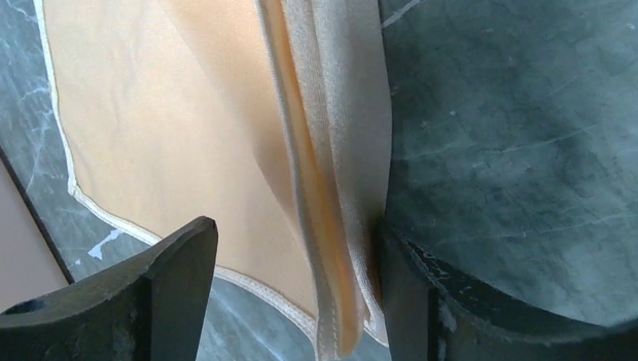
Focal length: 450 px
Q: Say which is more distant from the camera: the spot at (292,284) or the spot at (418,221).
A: the spot at (292,284)
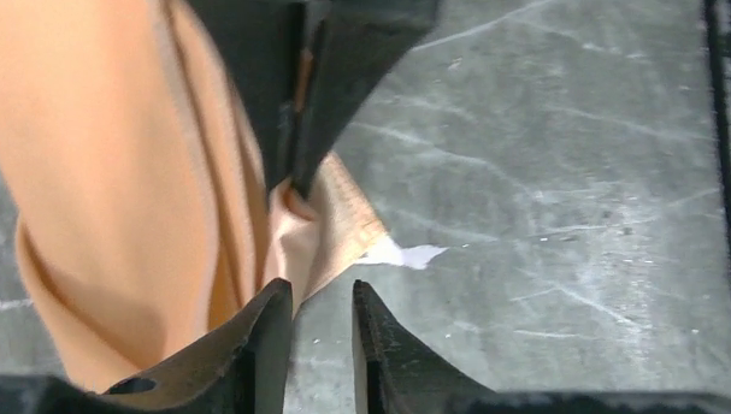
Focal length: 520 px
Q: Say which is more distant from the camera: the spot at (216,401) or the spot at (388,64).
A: the spot at (388,64)
